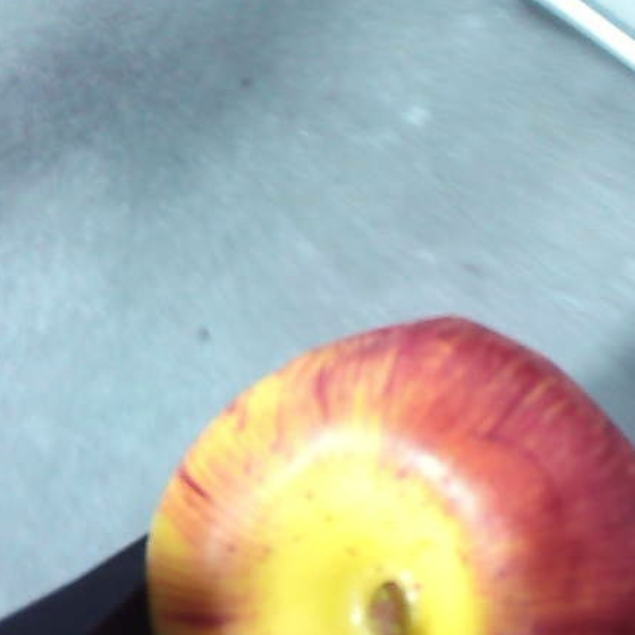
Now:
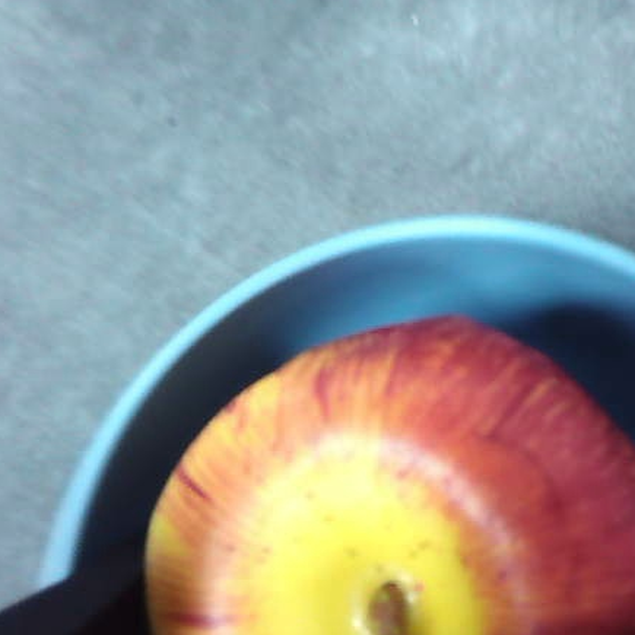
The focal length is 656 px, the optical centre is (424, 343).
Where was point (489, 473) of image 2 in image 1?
moved
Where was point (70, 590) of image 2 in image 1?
on the gripper
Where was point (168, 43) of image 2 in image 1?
hidden
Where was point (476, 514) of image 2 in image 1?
moved
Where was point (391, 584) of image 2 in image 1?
moved
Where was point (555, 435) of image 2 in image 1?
moved
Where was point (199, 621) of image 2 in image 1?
moved
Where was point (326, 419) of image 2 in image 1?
moved
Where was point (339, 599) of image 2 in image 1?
moved
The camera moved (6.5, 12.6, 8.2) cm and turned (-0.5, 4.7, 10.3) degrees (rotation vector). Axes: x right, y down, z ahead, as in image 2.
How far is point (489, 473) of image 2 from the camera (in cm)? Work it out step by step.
Match in image 1: it moved, so can't triangulate
Depth ≈ 7.5 cm
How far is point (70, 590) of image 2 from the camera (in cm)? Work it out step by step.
Match in image 1: it moves with the camera, so can't triangulate
Depth ≈ 8.3 cm
